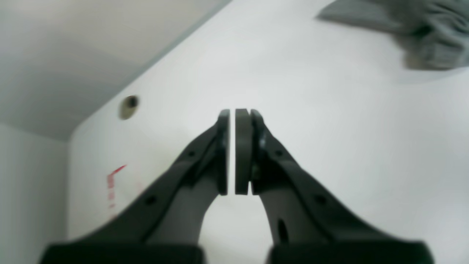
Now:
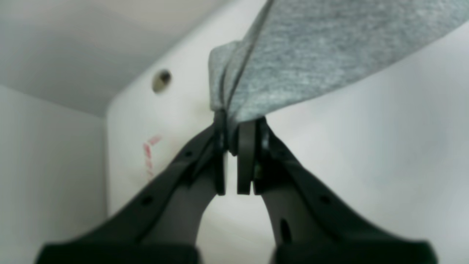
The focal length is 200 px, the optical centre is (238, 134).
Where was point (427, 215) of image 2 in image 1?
hidden
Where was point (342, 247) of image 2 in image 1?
on the gripper
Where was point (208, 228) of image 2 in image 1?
hidden
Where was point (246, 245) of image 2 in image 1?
out of view
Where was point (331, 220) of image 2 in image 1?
on the gripper
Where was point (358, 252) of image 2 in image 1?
on the gripper
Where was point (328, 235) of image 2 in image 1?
on the gripper
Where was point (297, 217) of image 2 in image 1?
on the gripper
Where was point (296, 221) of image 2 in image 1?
on the gripper
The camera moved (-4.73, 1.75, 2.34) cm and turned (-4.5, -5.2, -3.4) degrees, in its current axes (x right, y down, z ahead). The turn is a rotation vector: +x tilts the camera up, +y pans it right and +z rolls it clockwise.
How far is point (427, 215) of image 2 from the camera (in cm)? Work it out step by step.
Same point in image 1: hidden, so can't triangulate
Depth by eye: about 20.1 cm
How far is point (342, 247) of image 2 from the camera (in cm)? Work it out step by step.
Same point in image 1: it moves with the camera, so can't triangulate
Depth by eye: about 4.0 cm
